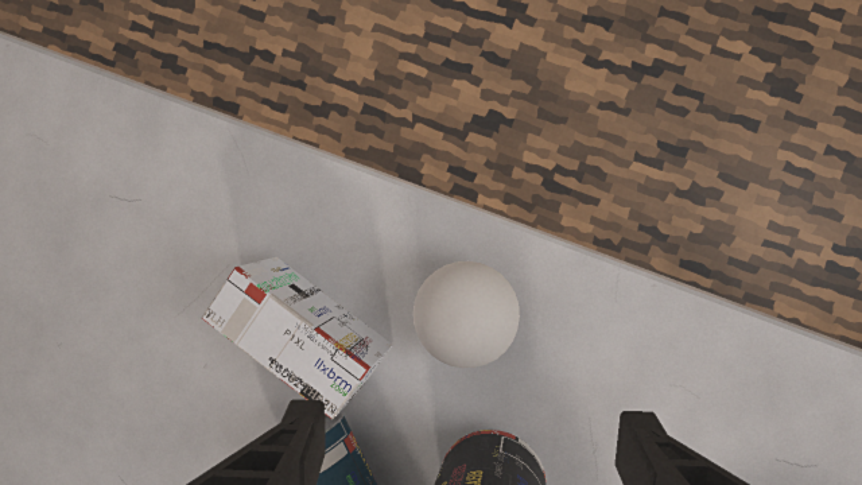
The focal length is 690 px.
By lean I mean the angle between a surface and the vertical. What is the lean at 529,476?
Around 0°
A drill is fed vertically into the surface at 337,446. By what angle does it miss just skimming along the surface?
Around 25°
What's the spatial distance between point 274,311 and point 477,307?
Around 3.6in
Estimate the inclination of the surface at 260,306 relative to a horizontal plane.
Around 0°
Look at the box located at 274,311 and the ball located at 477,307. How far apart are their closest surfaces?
Around 0.8in
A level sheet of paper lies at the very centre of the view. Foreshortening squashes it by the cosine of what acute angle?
Around 10°
